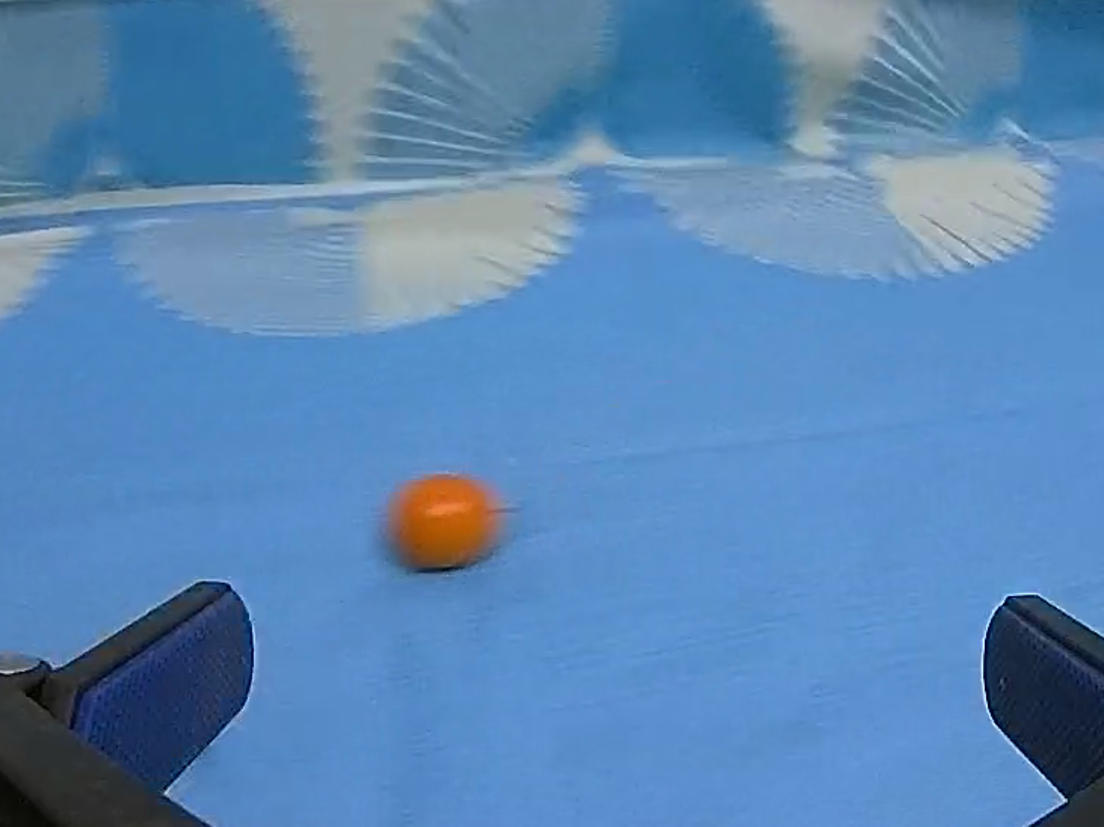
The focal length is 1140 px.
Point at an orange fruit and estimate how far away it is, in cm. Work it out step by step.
Position in the image: (446, 519)
Opposite edges: (384, 523), (502, 523)
Size in the image = 502 - 384 = 118 px
True size ~ 4.3 cm
Distance = focal length * true size / size in the image = 1140 * 4.3 / 118 = 41.5 cm
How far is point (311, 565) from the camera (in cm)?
40.3
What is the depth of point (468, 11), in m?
0.639
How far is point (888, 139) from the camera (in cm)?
71.6
